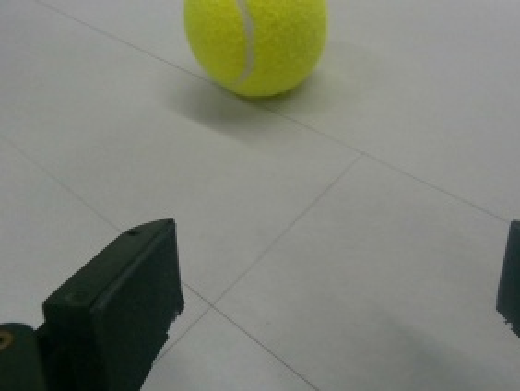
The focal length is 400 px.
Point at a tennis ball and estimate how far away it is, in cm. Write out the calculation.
Position in the image: (255, 43)
Opposite edges: (190, 48), (323, 48)
Span in the image = 323 - 190 = 133 px
True span ≈ 5.9 cm
Depth = focal length × true span / span in the image = 400 × 5.9 / 133 = 17.7 cm
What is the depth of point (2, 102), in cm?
21.5
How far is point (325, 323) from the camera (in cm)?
13.1
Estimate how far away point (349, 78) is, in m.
0.214
